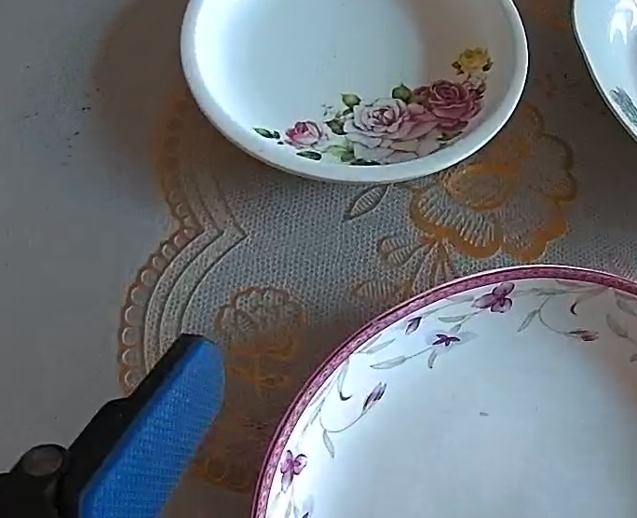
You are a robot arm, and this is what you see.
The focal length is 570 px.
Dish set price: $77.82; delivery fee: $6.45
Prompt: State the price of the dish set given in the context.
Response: The dish set costs $77.82.

Prompt: Does the camera see the large purple-rimmed plate at (520, 507) at a greater distance than the rose-patterned plate at (353, 40)? Reply YES or NO.
Response: NO

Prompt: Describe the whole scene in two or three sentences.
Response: Several white dishes with floral decorations sit on a lacy, patterned table covering with gold-colored flower designs. One dish has a cluster of roses, and another has a pinkish-purple rim with small flowers on vines. A black gripper finger with a blue textured pad reaches in from the lower left.

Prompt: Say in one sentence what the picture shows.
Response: The picture shows floral-decorated white dishes on a patterned table covering, with a blue-padded gripper finger at the lower left.

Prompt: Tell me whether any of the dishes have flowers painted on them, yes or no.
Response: Yes, they do.

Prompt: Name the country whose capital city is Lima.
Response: Peru

Prompt: What's the length of the vector from the rose-patterned plate at (353, 40) to pixel (334, 233) in mm? No need to be exact. Reply in plain English.
Response: The distance is about 92 mm.

